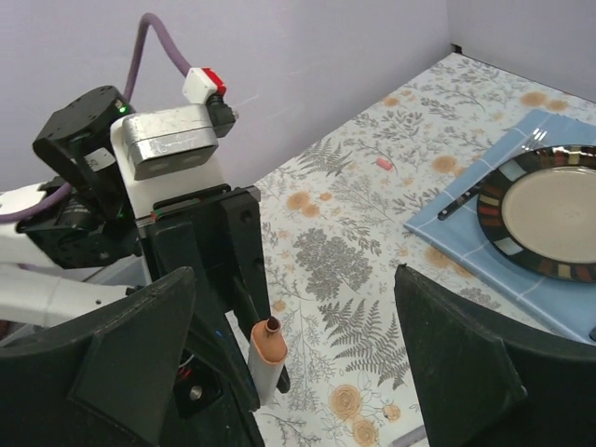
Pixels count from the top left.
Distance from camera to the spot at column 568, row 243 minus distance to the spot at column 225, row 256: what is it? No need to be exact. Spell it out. twenty-two centimetres
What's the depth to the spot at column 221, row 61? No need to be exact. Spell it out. sixty-three centimetres
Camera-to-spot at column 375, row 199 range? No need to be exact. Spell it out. sixty-three centimetres
